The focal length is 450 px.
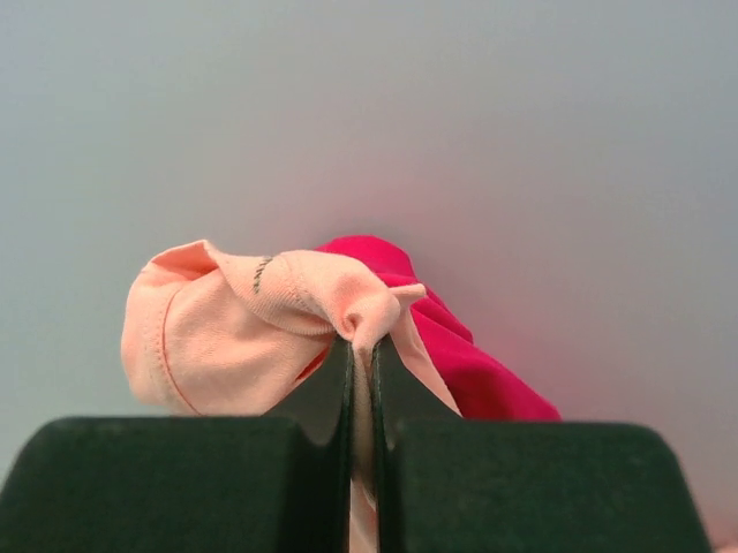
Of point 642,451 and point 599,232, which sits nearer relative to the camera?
point 642,451

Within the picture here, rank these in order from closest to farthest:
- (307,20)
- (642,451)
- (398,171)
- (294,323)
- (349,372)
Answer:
(642,451) → (349,372) → (294,323) → (307,20) → (398,171)

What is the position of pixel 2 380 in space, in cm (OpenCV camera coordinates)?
(-27.5, 7.5, 33.6)

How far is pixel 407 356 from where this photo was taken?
0.425ft

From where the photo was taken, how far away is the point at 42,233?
0.885ft

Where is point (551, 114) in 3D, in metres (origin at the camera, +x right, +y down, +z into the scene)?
(0.084, -0.077, 0.208)

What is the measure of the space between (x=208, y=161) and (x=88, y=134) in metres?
0.067

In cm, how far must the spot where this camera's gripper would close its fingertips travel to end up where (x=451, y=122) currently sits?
12.2

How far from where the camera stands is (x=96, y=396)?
331 millimetres

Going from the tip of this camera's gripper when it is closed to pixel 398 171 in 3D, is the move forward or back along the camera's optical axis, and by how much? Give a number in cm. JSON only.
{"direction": "forward", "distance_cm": 7.9}

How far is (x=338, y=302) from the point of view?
0.402 ft

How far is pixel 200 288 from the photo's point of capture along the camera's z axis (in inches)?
5.19

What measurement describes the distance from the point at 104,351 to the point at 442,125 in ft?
0.872

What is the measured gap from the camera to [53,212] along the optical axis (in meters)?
0.262

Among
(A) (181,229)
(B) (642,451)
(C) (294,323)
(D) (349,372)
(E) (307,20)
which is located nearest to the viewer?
(B) (642,451)

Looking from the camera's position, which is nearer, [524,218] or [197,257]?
[197,257]

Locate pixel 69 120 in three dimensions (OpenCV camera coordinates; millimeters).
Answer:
(-158, -85, 236)

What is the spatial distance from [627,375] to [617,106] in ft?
0.499

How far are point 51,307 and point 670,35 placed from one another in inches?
14.64

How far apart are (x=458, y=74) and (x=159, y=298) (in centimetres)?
16.0

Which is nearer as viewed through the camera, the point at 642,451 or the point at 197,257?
the point at 642,451

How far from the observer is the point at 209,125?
228mm

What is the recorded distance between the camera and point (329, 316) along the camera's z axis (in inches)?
4.82

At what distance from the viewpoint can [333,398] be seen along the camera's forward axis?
89 mm

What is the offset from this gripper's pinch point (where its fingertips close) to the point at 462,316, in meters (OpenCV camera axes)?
(0.055, 0.001, 0.109)

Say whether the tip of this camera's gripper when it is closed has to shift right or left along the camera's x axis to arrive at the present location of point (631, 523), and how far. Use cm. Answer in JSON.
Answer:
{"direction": "right", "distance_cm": 1.8}

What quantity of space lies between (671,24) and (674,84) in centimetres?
2.5
